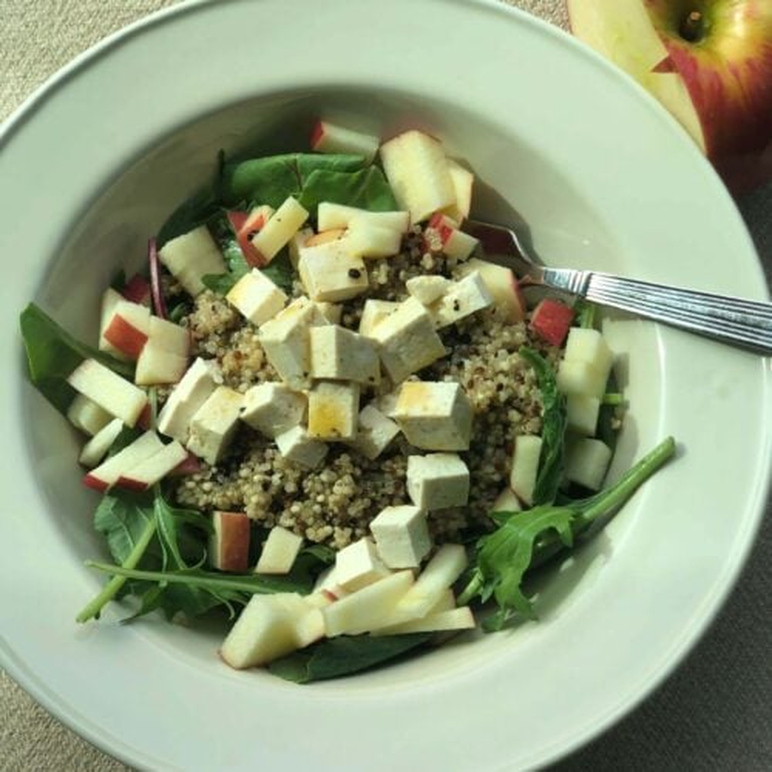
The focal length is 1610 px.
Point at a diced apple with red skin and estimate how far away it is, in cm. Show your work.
Position in the image: (270, 630)
Edge pixels: (220, 653), (318, 609)
Span in the image = sqrt((318 - 220)^2 + (653 - 609)^2) = 107 px
True span: about 3.5 cm
Distance = focal length * true span / span in the image = 1610 * 3.5 / 107 = 52.7 cm
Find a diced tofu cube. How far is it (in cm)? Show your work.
Position in the image: (292, 341)
Edge pixels: (287, 385), (298, 298)
Span in the image = sqrt((298 - 287)^2 + (385 - 298)^2) = 88 px
True span: about 2.8 cm
Distance = focal length * true span / span in the image = 1610 * 2.8 / 88 = 51.2 cm
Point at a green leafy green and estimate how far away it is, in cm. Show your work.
Position in the image: (544, 539)
Edge pixels: (459, 604), (672, 439)
Span in the image = sqrt((672 - 459)^2 + (604 - 439)^2) = 269 px
True span: about 8.5 cm
Distance = focal length * true span / span in the image = 1610 * 8.5 / 269 = 50.9 cm
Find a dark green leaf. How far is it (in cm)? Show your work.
Position in the image: (345, 656)
Edge pixels: (270, 670), (431, 636)
Span in the image = sqrt((431 - 270)^2 + (670 - 636)^2) = 165 px
True span: about 5.2 cm
Distance = focal length * true span / span in the image = 1610 * 5.2 / 165 = 50.7 cm
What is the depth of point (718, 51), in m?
0.528
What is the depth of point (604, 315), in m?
0.544
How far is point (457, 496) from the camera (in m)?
0.517
